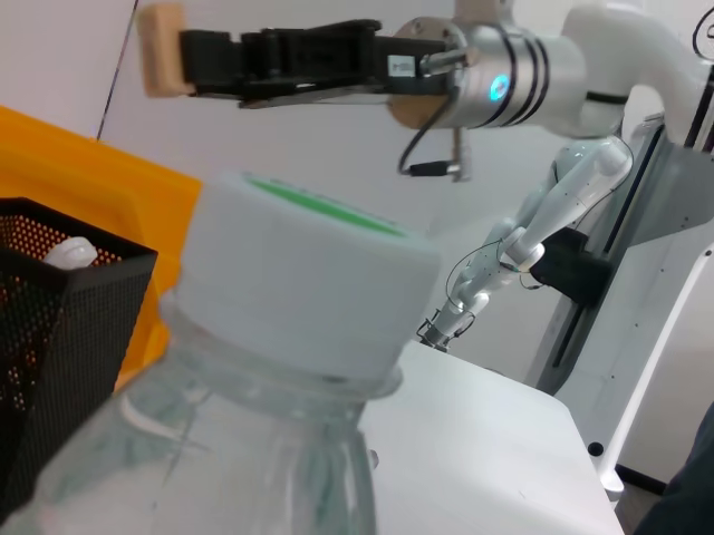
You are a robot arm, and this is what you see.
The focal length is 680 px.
the point at (424, 389) observed depth: 0.60 metres
the point at (475, 357) observed depth: 2.57 metres
the point at (690, 492) observed depth: 1.31 metres
the point at (610, 196) observed depth: 1.96 metres
the point at (664, 336) observed depth: 1.97 metres
the point at (145, 304) observed depth: 0.37 metres
